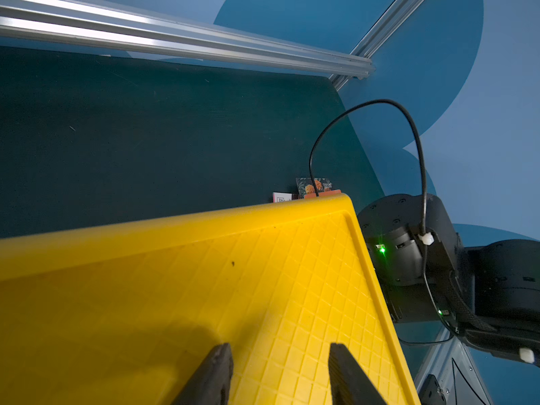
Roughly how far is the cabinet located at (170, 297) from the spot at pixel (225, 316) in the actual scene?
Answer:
2.5 cm
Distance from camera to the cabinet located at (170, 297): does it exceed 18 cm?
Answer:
No
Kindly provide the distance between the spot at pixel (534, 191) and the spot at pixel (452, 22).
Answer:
35.7 cm
